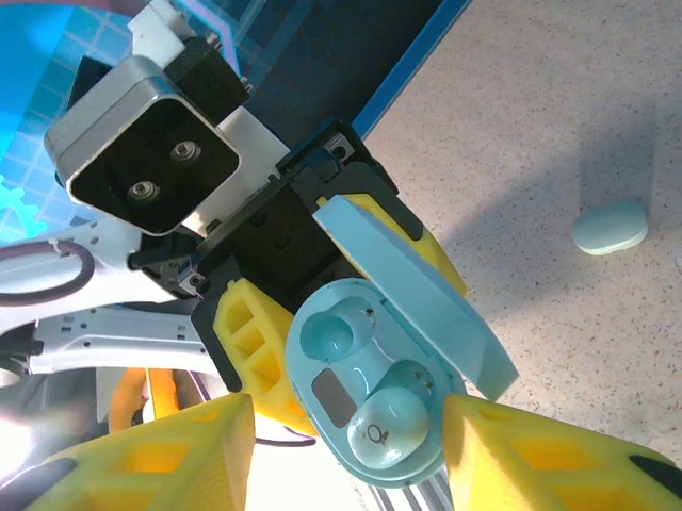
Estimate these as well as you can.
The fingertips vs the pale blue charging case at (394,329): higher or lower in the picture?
Lower.

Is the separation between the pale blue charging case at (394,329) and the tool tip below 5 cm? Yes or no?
Yes.

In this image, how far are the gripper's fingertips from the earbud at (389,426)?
0.012 m.

